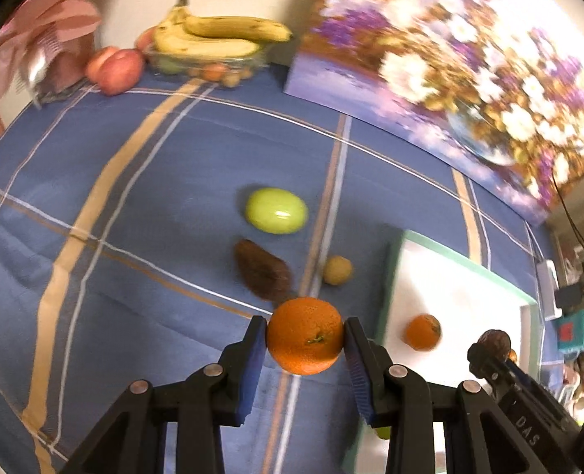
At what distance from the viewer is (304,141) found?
0.925 feet

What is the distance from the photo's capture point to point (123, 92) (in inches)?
10.65

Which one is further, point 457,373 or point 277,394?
point 457,373

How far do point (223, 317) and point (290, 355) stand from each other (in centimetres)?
10.1

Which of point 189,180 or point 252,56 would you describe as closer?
point 189,180

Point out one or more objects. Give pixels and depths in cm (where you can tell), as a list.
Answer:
- red apple (114, 70)
- brown avocado (262, 269): 18.3 cm
- green apple (276, 210): 20.2 cm
- small yellowish round fruit (338, 270): 20.3 cm

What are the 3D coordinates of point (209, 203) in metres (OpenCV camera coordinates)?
(-0.075, -0.031, 0.222)

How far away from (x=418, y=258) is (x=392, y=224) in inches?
1.84

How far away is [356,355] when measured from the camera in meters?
0.083

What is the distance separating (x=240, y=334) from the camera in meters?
0.181

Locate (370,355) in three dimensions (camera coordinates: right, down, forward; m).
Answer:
(0.027, 0.041, 0.077)

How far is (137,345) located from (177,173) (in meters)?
0.163

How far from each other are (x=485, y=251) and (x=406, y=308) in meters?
0.175

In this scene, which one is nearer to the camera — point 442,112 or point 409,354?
point 409,354

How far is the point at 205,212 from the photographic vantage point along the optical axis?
0.217 meters

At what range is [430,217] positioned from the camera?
27.5cm

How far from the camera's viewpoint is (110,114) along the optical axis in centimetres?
24.8

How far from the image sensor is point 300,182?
0.829 feet
